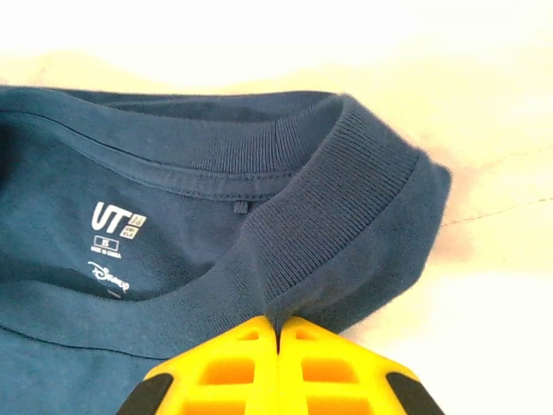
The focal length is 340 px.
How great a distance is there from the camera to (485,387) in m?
0.11

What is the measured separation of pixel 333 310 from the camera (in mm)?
105

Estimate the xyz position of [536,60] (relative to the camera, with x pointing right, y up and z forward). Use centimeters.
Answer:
(7.9, 4.4, 10.0)

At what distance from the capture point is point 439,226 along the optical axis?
11.3cm

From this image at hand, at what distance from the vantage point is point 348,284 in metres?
0.10

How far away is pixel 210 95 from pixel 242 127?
0.03m

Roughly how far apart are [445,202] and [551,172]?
33 mm

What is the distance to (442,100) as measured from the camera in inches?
4.32

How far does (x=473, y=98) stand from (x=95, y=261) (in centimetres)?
15.2

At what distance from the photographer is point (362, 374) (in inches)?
2.46

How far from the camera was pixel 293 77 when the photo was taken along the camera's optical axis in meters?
0.13

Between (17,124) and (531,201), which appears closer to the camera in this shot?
(531,201)

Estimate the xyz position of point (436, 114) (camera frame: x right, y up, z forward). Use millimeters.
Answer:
(54, 31, 111)

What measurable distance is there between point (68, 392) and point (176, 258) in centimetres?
8.4

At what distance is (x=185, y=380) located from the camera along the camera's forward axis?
6.1cm

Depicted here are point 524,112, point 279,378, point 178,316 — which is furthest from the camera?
point 178,316

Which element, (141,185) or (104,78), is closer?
(141,185)

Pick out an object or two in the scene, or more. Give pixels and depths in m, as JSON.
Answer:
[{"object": "ribbed collar", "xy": [346, 200], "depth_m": 0.096}]
